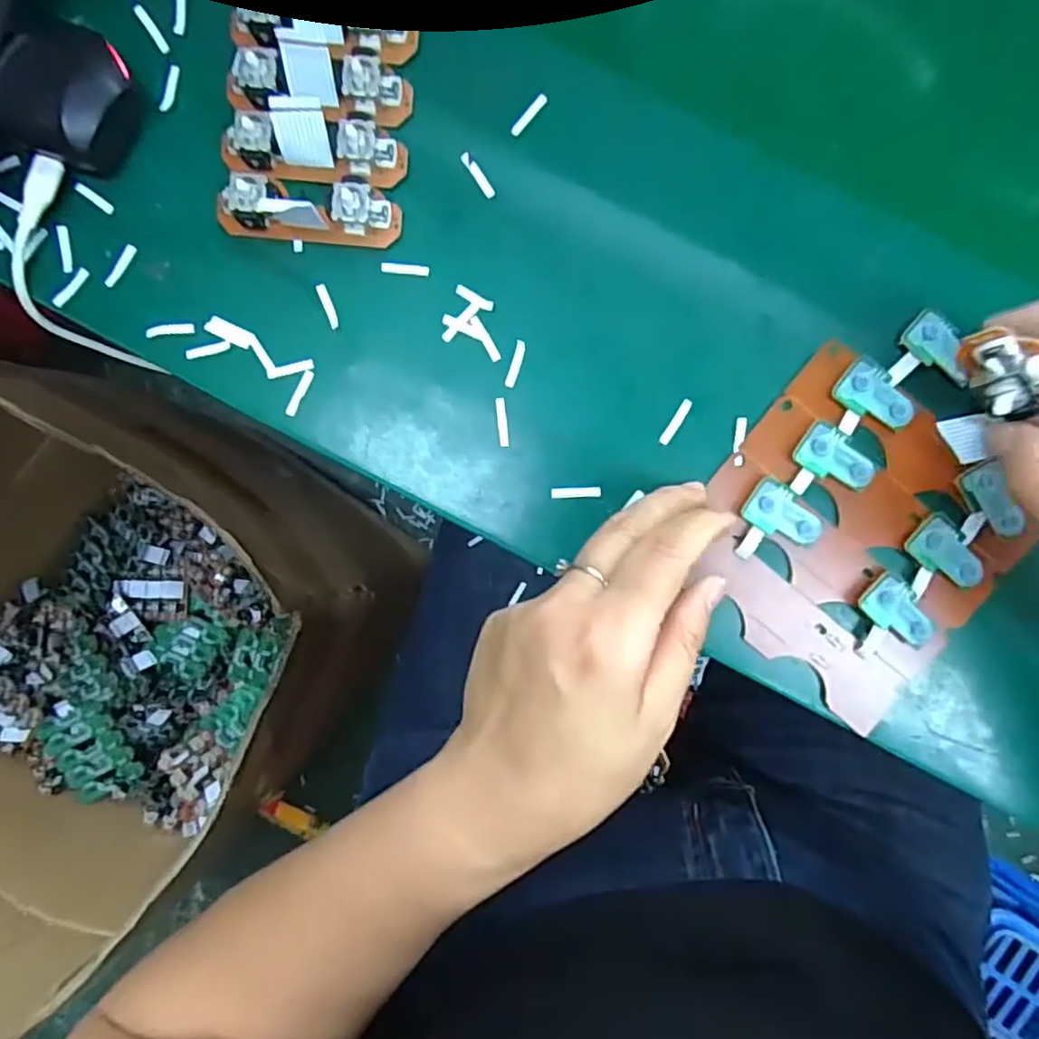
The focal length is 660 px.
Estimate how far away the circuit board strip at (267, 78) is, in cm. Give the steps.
Edges: (228, 74), (413, 97)
Actual span ≈ 7.6 cm
Span in pixels = √((413 − 228)² + (97 − 74)²) = 186 px
Depth = focal length × actual span / span in pixels = 660 × 7.6 / 186 = 27.0 cm
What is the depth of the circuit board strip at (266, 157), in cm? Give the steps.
Edges: (223, 137), (408, 157)
Actual span ≈ 7.6 cm
Span in pixels = √((408 − 223)² + (157 − 137)²) = 186 px
Depth = focal length × actual span / span in pixels = 660 × 7.6 / 186 = 27.0 cm
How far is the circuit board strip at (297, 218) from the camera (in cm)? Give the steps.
Edges: (217, 202), (402, 220)
Actual span ≈ 7.7 cm
Span in pixels = √((402 − 217)² + (220 − 202)²) = 186 px
Depth = focal length × actual span / span in pixels = 660 × 7.7 / 186 = 27.3 cm
